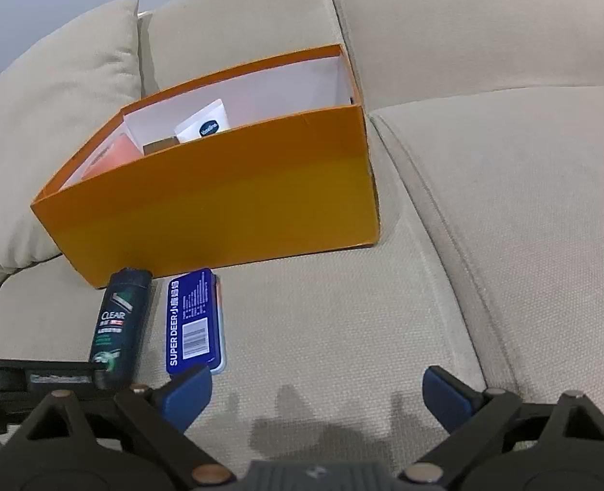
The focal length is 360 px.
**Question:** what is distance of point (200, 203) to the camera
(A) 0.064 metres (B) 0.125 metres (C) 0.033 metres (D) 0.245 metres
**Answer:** (D)

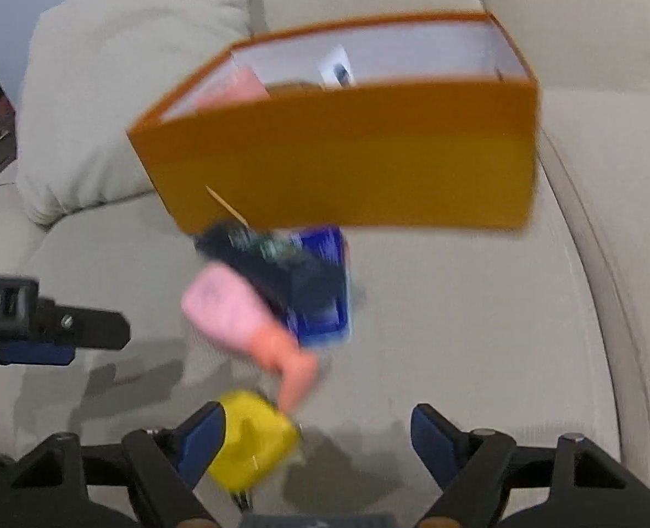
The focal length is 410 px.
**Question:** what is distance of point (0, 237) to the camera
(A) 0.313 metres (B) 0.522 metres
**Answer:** (B)

